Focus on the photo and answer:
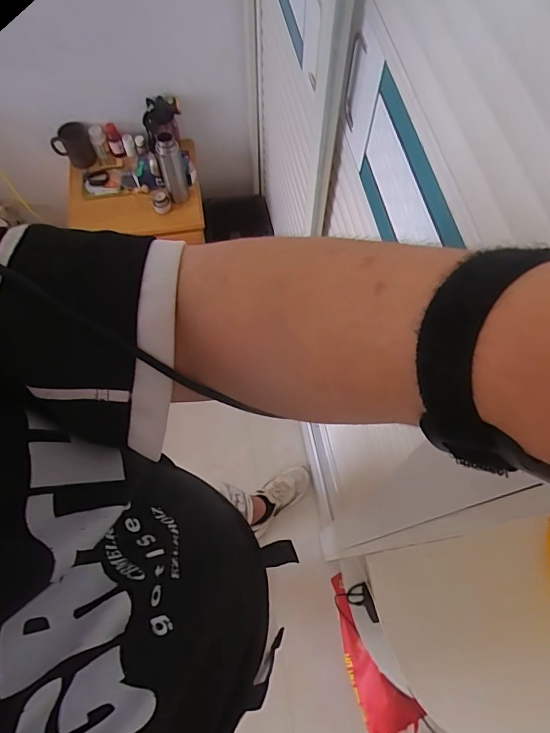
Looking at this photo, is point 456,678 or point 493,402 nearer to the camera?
point 493,402

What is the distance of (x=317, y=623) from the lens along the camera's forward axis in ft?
4.563

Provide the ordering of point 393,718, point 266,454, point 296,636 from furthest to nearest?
point 266,454 > point 296,636 > point 393,718

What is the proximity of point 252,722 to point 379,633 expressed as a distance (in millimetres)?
600

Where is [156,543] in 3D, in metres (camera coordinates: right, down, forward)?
(-0.094, 0.140, 0.364)

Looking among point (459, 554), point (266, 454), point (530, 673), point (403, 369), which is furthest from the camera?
point (266, 454)

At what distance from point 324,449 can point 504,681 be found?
0.812 metres

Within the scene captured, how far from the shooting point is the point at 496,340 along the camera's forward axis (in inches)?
5.40

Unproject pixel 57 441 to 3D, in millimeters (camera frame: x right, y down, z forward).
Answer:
(-137, 47, 290)

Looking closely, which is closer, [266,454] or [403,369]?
[403,369]

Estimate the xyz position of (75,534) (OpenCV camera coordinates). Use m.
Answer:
(-0.118, 0.100, 0.274)

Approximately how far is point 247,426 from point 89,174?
0.992m

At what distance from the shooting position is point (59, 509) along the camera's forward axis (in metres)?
0.283

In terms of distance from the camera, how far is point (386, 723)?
3.892 ft

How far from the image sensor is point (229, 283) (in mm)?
233

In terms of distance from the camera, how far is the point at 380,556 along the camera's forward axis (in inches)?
39.47

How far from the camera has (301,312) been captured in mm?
197

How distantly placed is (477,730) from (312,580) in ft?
2.182

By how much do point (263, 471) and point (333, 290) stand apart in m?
1.494

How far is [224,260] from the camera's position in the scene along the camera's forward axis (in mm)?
249

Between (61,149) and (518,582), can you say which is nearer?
(518,582)

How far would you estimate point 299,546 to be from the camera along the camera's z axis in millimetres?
1445

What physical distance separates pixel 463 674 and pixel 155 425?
2.840ft
